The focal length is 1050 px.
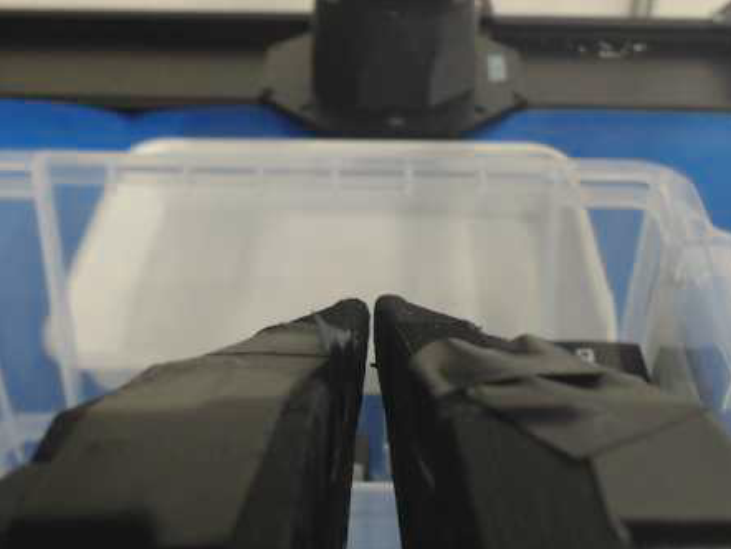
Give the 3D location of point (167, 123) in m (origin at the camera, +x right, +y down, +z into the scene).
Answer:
(-0.133, -0.102, 0.710)

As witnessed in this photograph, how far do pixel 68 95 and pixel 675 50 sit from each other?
481mm

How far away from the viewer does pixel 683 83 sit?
0.797 m

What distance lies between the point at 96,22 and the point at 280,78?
197mm

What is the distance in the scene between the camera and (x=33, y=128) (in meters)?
0.704

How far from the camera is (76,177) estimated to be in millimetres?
424

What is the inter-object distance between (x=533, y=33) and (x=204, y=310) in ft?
1.611

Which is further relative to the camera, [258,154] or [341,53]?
[341,53]

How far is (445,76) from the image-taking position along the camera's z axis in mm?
684

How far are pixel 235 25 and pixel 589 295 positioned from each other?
1.645 ft

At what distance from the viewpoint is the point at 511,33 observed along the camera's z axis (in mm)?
855

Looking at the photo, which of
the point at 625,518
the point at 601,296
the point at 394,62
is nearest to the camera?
the point at 625,518

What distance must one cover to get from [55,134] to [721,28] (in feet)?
1.760

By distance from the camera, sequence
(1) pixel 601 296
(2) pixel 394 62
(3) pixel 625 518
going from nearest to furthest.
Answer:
(3) pixel 625 518 → (1) pixel 601 296 → (2) pixel 394 62

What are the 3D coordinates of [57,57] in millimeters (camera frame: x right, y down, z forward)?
(-238, -168, 812)

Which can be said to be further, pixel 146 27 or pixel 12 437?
pixel 146 27

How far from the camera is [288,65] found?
754mm

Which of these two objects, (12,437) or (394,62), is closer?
(12,437)

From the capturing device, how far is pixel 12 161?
41.9 cm

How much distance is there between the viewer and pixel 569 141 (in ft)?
2.375

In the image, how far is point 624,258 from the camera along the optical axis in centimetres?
43.6

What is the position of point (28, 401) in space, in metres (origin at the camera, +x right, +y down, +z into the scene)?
(-0.153, 0.057, 0.486)

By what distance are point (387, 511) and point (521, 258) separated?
19.0 centimetres
